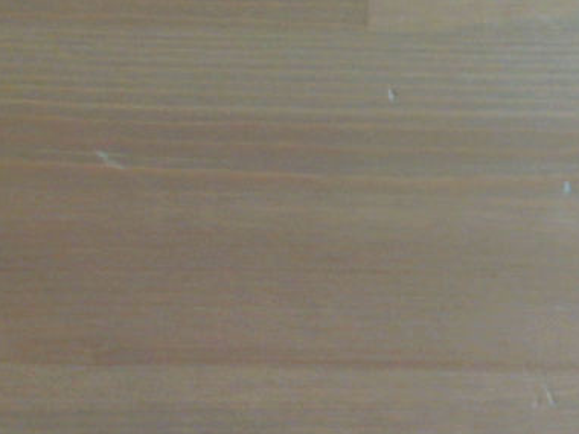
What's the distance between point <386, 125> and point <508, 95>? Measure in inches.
1.3 in

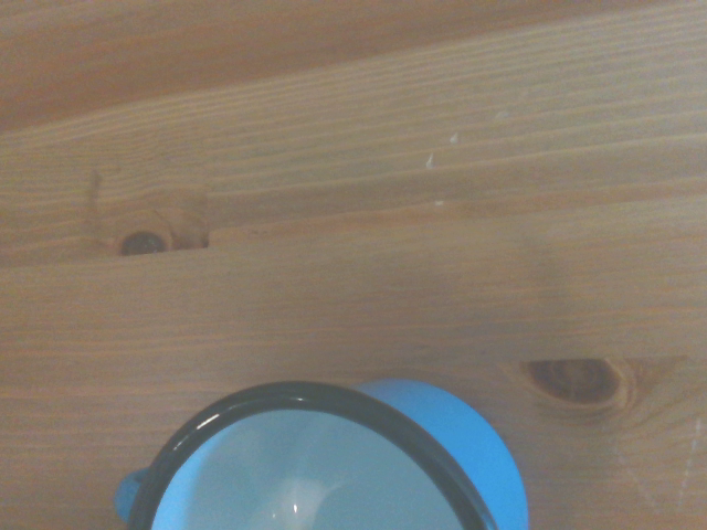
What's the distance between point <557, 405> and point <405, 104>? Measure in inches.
4.2 in

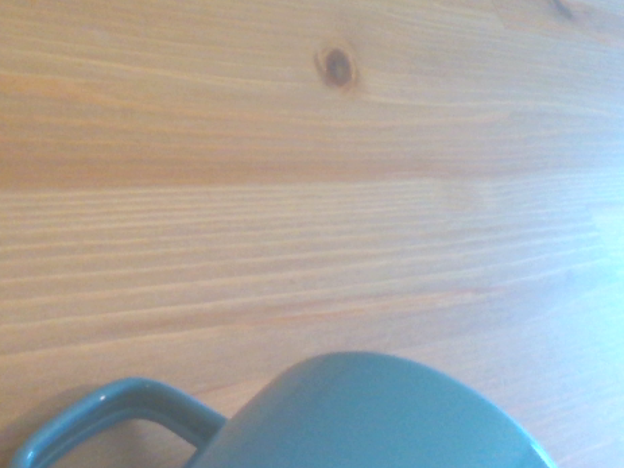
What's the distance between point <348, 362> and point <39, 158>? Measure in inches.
4.0 in

